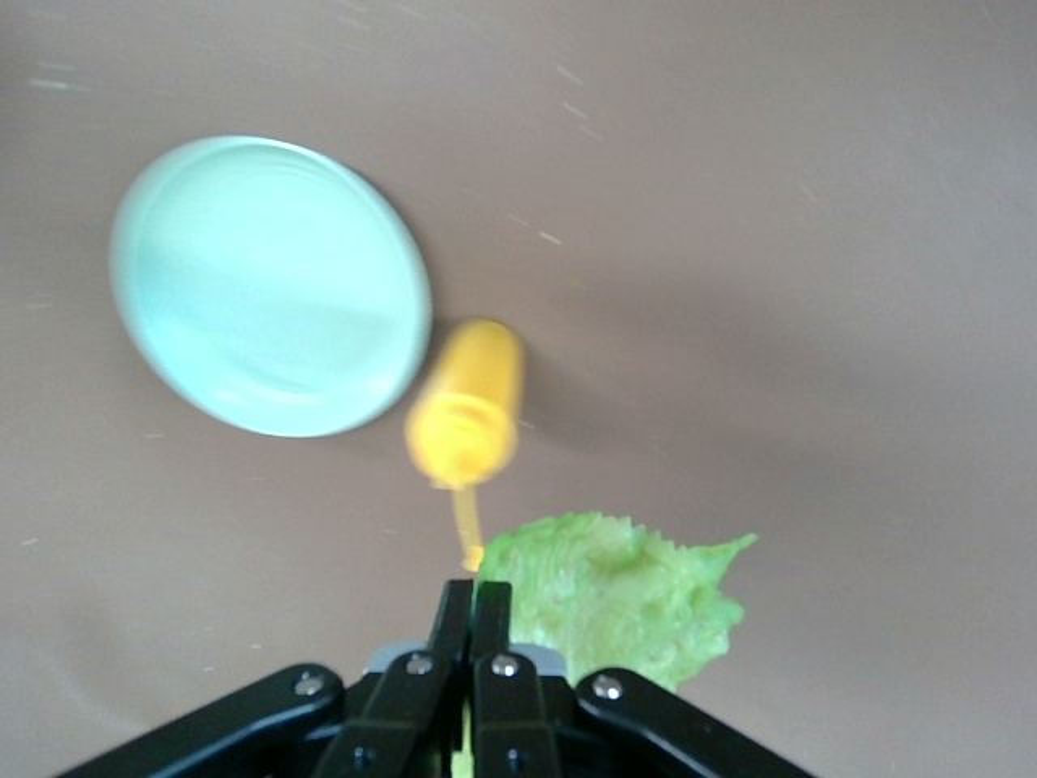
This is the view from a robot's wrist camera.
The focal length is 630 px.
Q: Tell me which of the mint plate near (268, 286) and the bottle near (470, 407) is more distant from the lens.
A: I think the mint plate.
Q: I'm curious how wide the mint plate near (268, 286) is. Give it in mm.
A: I'd put it at 227 mm.
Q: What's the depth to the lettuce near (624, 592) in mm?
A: 169 mm, roughly.
